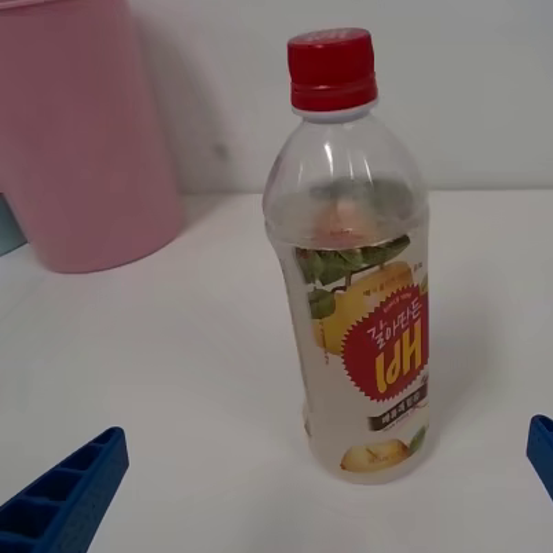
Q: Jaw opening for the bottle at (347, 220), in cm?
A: 5.9 cm
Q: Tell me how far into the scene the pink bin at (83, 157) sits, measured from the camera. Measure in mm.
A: 439 mm
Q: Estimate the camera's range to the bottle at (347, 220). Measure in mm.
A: 197 mm
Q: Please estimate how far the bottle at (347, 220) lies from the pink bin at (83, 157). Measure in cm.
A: 32.7 cm
